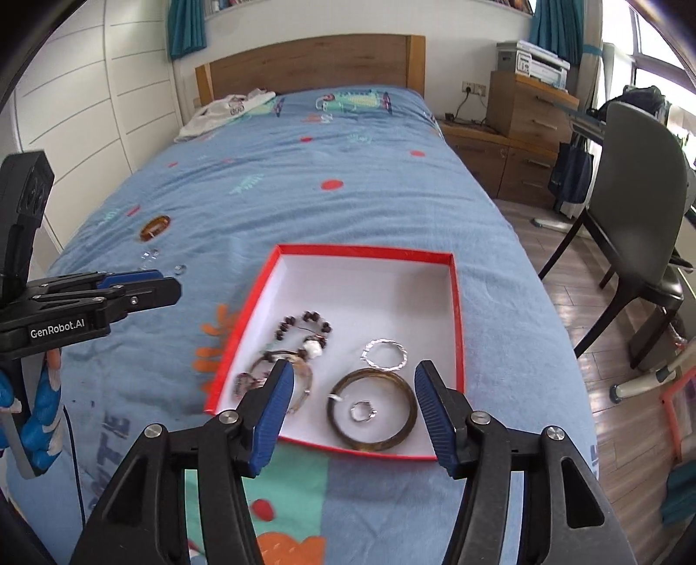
(1) Tell me: the surface at column 229, row 300 or the surface at column 173, row 144, which is nearer the camera? Reply in plain English.
Solution: Between the surface at column 229, row 300 and the surface at column 173, row 144, the one that comes first in depth is the surface at column 229, row 300.
(2) Let me know the depth of the surface at column 437, row 157. Reply in plain English.
Solution: The surface at column 437, row 157 lies at roughly 64 cm from the camera.
(3) Any idea how far the surface at column 229, row 300 is from the surface at column 372, row 427? Reply in plain English.
Solution: From the surface at column 229, row 300 to the surface at column 372, row 427 it is 22 cm.
(4) In this picture, how far from the camera is the surface at column 372, row 427? Reply in plain English.
Solution: The picture puts the surface at column 372, row 427 at a depth of 20 cm.
(5) Quick one: depth of the surface at column 440, row 359? Reply in plain English.
Solution: The camera depth at the surface at column 440, row 359 is 24 cm.
(6) Which has more distance from the camera: the surface at column 376, row 306 or the surface at column 335, row 489? Reply in plain English.
Solution: Between the surface at column 335, row 489 and the surface at column 376, row 306, the more distant from the lens is the surface at column 376, row 306.
(7) I need the actual distance from the surface at column 376, row 306 to the surface at column 173, row 144, not the on-screen one. Reply in plain English.
Solution: In the real scene, the surface at column 376, row 306 and the surface at column 173, row 144 are separated by 157 cm, point to point.
